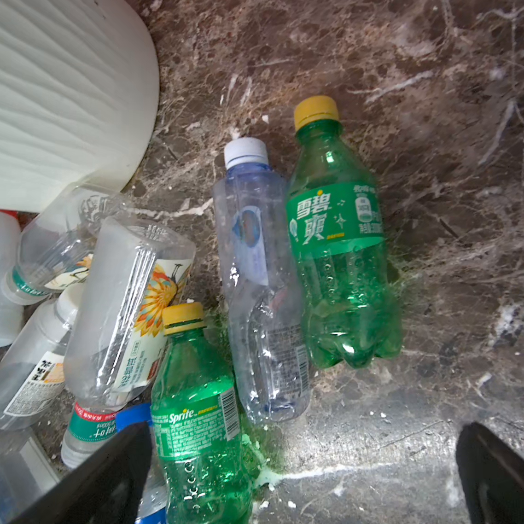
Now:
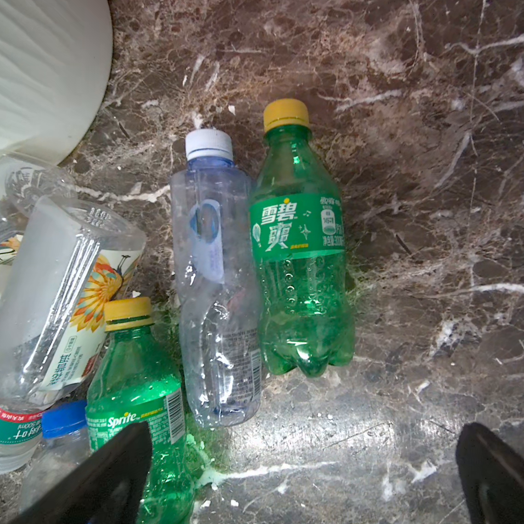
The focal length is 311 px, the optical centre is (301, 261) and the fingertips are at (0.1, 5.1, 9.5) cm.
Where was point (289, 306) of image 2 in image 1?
[330, 297]
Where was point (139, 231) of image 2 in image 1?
[189, 242]
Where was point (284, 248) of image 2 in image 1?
[320, 240]
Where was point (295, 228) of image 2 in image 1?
[330, 218]
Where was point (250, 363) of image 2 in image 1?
[296, 359]
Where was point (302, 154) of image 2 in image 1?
[333, 147]
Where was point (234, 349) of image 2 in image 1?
[279, 345]
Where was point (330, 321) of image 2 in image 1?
[375, 315]
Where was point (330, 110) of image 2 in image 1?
[360, 103]
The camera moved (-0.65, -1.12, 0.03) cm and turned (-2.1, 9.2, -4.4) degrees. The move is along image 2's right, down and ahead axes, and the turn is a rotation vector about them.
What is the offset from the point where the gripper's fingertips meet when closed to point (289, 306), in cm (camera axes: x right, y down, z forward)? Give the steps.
In image 1: (330, 297)
Lens distortion: small
Corrected for the turn = (330, 297) rotated by (2.1, -9.2, 4.4) degrees = (278, 286)
Shift in y = 286 - 306 = -20 px
Pixels from centre = 286 - 261 = 25 px
Depth = (focal length * move down - pixels from centre * move ahead) / shift = (311 * (-1.12) - 25 * 0.03) / (-20) = (-348.32 - 0.75) / (-20) = -349.07 / (-20) = 17.5 cm
Right of the camera ~ -0.6 cm
Down from the camera ~ 2.3 cm
From the fingertips = (right, down, depth) - fingertips = (-0.6, 2.3, 17.5) - (0.1, 5.1, 9.5) = (-0.7, -2.8, 8.0) cm
Is that point where the fingertips would close? no
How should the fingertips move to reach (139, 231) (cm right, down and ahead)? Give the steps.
In image 1: (189, 242)
Lens distortion: small
Corrected for the turn = (189, 242) rotated by (2.1, -9.2, 4.4) degrees = (131, 217)
Shift in y = 217 - 231 = -14 px
Pixels from centre = 217 - 261 = -44 px
Depth = (focal length * move down - pixels from centre * move ahead) / shift = (311 * (-1.12) - (-44) * 0.03) / (-14) = (-348.32 - (-1.32)) / (-14) = -347 / (-14) = 24.8 cm
Right of the camera = (x - centre x) * depth / focal length = (139 - 301) * 24.8 / 311 = -12.9 cm
Down from the camera = (y - centre y) * depth / focal length = (231 - 261) * 24.8 / 311 = -2.4 cm
From the fingertips = (right, down, depth) - fingertips = (-12.9, -2.4, 24.8) - (0.1, 5.1, 9.5) = (-13.0, -7.5, 15.3) cm
Is that point where the fingertips would close? no
